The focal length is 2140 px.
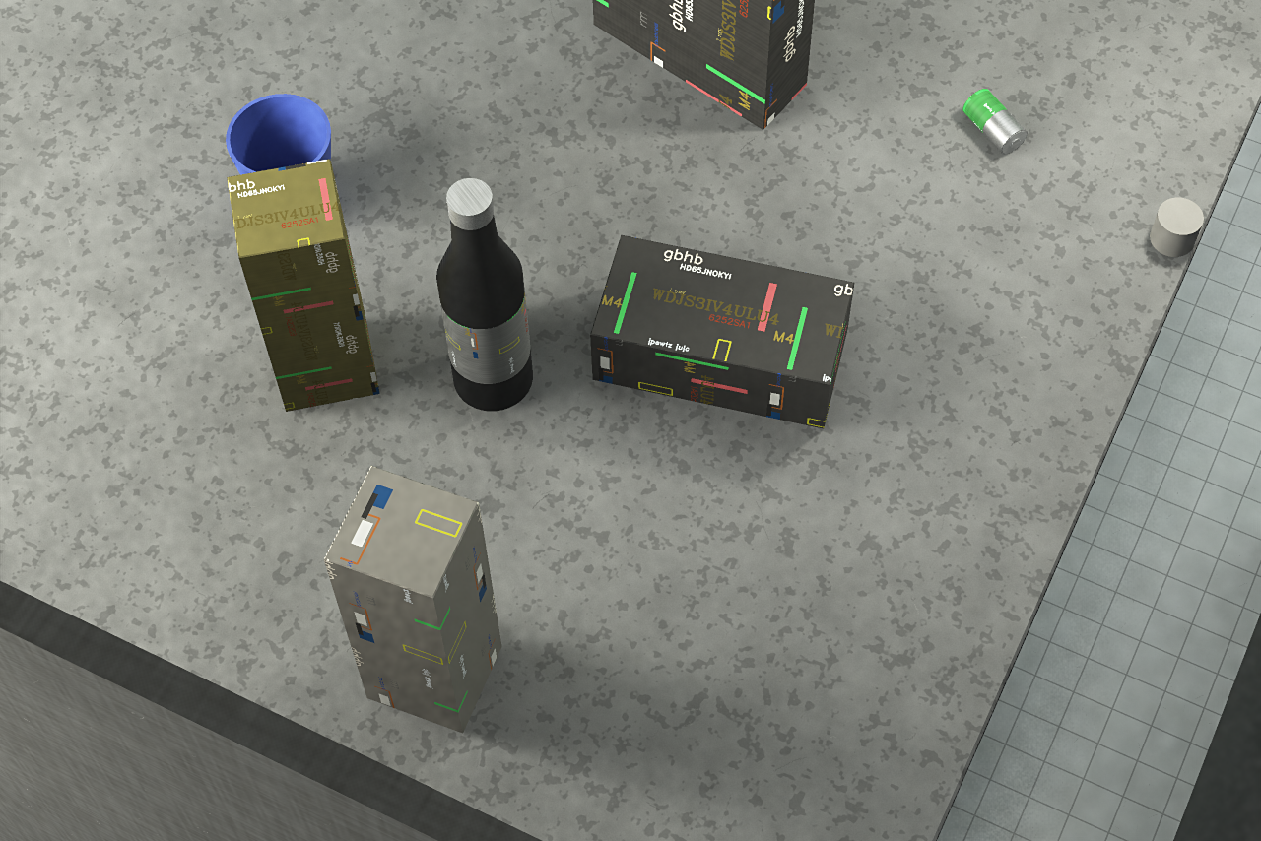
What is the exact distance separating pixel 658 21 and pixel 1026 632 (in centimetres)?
56.9

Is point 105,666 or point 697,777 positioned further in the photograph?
point 697,777

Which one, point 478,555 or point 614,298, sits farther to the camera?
point 614,298

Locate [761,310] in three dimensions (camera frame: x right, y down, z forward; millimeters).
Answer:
(95, -80, 1552)

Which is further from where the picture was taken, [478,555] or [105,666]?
[478,555]

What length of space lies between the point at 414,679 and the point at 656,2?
59.3cm

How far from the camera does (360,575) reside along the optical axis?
4.217 feet

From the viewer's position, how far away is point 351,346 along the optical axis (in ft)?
5.027

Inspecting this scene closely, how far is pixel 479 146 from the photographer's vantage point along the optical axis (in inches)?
67.32

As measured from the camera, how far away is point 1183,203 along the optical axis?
1.638 m

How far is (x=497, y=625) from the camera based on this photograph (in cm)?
146.1

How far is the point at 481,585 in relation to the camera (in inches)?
54.23

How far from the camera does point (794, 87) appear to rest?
67.55 inches

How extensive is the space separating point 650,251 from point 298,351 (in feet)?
0.881

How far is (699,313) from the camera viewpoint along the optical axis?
155.1cm

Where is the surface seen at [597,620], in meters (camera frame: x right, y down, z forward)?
(-0.023, 0.141, 1.504)

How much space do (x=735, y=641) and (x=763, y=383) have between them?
18.9cm
